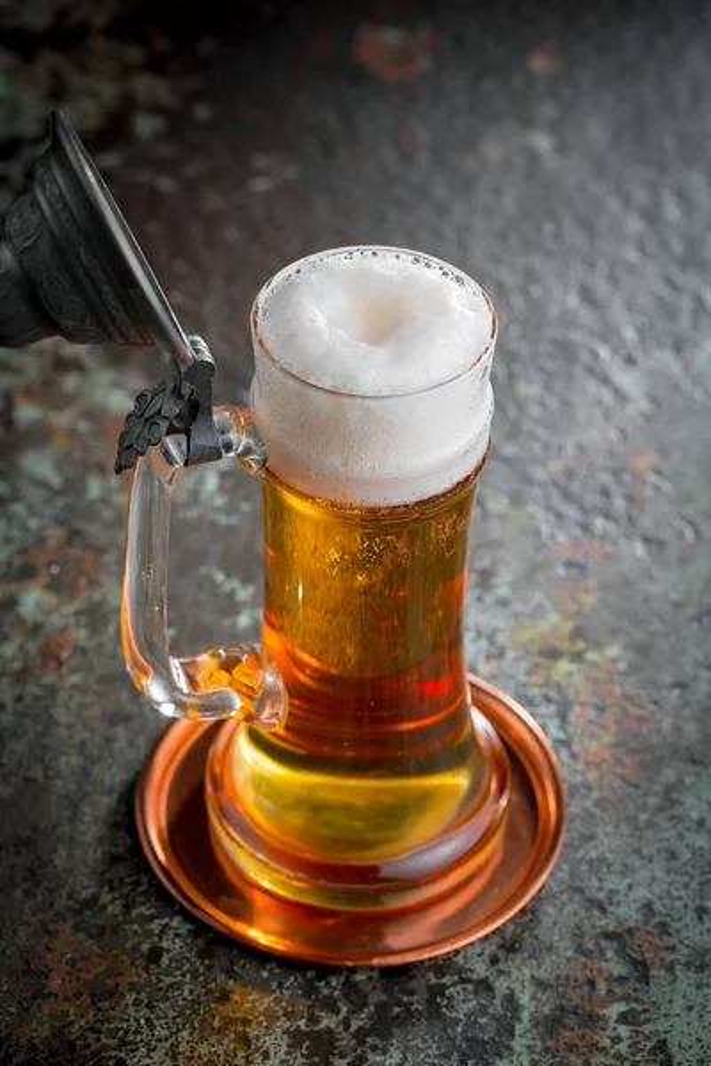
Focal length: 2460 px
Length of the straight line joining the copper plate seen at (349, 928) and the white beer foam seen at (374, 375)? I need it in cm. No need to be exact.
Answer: 18 centimetres
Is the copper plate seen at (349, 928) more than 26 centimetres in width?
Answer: no
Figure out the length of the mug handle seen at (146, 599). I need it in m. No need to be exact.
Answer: 0.08 metres
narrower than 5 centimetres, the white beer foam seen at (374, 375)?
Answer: no
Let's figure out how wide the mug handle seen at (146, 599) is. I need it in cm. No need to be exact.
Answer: 4 centimetres
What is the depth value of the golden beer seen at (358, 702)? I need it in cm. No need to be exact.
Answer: 74 centimetres
